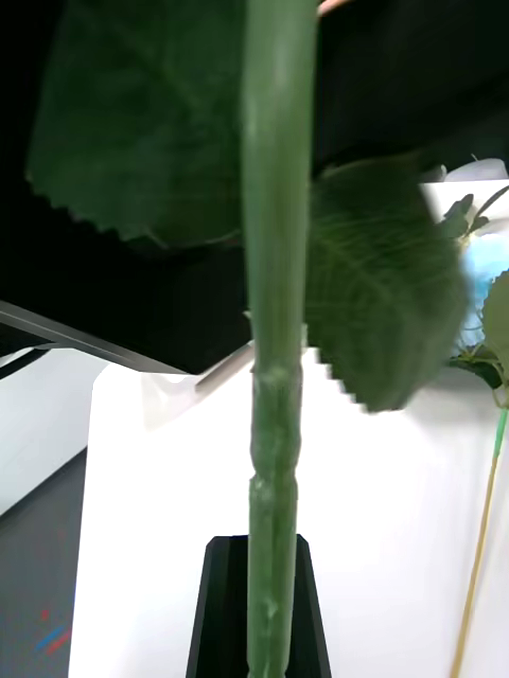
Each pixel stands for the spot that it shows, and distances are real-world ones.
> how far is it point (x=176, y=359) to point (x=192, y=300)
~1.2 cm
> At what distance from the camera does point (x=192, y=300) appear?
~7.9 cm
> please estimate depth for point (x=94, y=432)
~72.8 cm
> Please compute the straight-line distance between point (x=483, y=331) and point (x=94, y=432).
~63.9 cm
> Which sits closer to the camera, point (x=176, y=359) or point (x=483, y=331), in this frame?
point (x=176, y=359)
